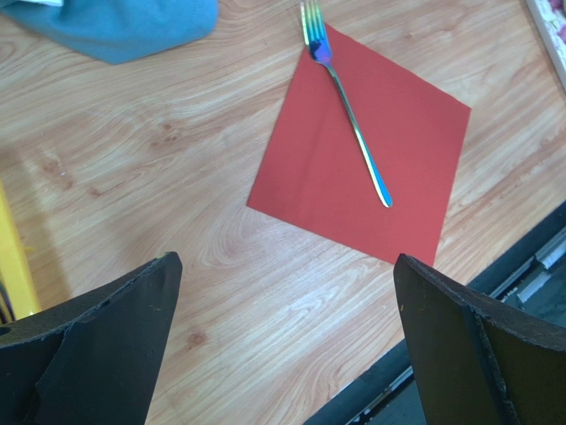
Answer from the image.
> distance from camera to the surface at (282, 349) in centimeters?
around 33.4 cm
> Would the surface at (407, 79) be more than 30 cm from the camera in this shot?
yes
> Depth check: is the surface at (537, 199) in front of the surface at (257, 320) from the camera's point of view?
no
